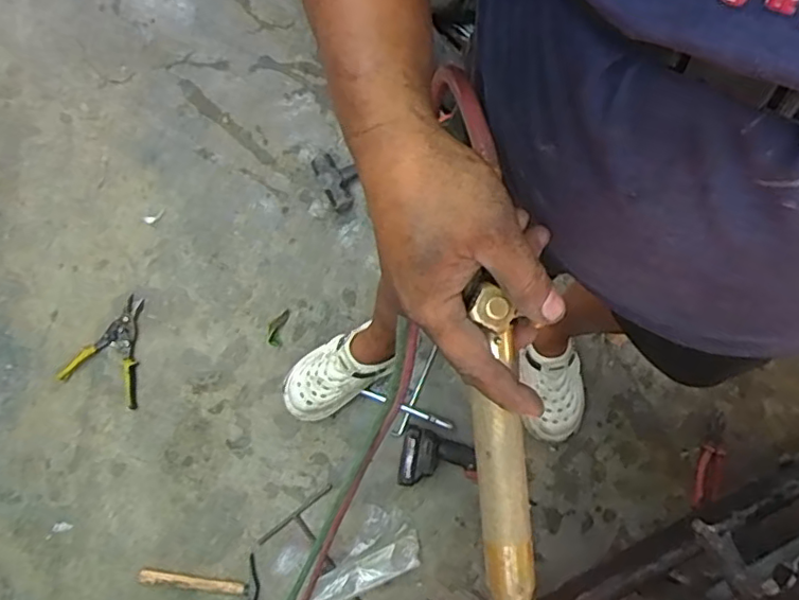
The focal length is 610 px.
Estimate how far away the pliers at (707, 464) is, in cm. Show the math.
Edges: (717, 410), (701, 505)
Physical size parallel to the image plane ≈ 19.6 cm
Apparent size = √((717 − 701)² + (505 − 410)²) = 96 px
Distance from the camera = focal length × physical size / apparent size = 610 × 19.6 / 96 = 124.5 cm
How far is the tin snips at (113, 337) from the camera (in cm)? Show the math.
Edges: (132, 293), (132, 410)
Physical size parallel to the image plane ≈ 25.1 cm
Apparent size = 410 − 293 = 117 px
Distance from the camera = focal length × physical size / apparent size = 610 × 25.1 / 117 = 130.9 cm
